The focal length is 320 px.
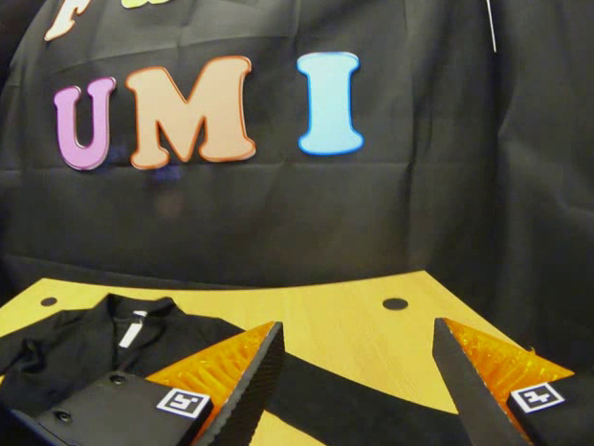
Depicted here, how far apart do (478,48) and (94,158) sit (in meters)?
1.213

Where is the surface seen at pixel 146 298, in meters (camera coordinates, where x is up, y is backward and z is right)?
(-0.201, -0.670, -0.364)

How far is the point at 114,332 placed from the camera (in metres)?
0.484

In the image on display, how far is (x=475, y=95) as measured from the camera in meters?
0.743

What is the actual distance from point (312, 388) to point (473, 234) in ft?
2.374

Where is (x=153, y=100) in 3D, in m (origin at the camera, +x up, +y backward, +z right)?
(0.357, -0.723, -0.399)

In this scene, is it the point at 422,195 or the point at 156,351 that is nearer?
the point at 156,351

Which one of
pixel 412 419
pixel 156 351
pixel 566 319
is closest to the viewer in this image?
pixel 412 419

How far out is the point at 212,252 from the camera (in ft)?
2.663

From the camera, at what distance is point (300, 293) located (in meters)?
0.687

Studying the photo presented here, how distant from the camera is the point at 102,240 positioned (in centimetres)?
80.6

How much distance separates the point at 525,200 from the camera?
0.739 m

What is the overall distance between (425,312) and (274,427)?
14.96 inches

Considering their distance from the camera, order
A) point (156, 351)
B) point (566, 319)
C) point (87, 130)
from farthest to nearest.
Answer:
1. point (87, 130)
2. point (566, 319)
3. point (156, 351)

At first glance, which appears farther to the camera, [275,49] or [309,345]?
[275,49]

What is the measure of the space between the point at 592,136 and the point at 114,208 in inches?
51.17

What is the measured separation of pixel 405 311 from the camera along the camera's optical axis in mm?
560

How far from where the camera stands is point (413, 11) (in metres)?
0.683

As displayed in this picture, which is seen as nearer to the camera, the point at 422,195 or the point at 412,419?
the point at 412,419

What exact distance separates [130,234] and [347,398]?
73.5 cm

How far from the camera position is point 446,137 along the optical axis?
75.9 centimetres

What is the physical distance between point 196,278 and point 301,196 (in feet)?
1.263

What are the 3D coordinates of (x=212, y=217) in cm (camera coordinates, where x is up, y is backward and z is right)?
(1.5, -79.2, -21.8)
